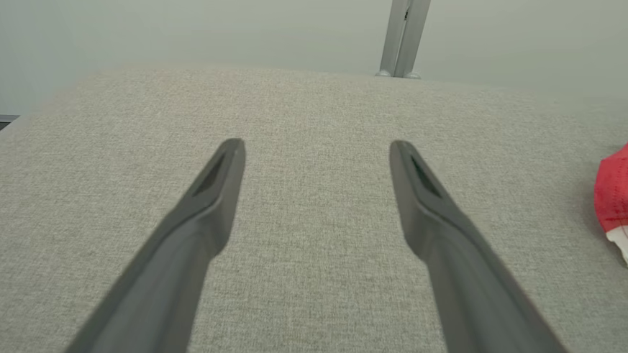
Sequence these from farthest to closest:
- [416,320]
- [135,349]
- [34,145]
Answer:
[34,145] → [416,320] → [135,349]

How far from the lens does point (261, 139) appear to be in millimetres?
300

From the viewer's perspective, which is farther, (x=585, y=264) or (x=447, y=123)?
(x=447, y=123)

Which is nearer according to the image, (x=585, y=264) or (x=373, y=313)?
(x=373, y=313)

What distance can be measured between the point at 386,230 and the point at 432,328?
0.063 metres

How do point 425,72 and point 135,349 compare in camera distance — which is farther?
point 425,72

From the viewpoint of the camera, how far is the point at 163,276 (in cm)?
6.6

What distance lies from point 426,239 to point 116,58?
2.697ft

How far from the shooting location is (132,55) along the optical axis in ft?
2.335

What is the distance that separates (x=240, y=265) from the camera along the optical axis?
21.1 cm

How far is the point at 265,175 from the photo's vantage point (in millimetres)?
267

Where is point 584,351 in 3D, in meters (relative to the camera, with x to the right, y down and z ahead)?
(0.141, 0.091, 0.192)

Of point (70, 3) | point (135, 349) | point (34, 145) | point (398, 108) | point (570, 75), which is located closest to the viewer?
point (135, 349)

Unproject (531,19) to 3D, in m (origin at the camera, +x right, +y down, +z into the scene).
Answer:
(0.442, -0.317, 0.678)

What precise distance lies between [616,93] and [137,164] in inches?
39.47

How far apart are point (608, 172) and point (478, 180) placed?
0.273 ft

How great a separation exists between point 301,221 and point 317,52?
565 mm

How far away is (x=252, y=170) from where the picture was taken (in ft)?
0.886

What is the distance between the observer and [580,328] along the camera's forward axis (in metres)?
0.200

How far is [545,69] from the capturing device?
75.0 cm

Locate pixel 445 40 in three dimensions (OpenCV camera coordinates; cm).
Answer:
(27.5, -28.3, 70.8)

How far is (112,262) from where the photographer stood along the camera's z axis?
207 millimetres

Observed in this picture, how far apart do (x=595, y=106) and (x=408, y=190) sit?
462 mm
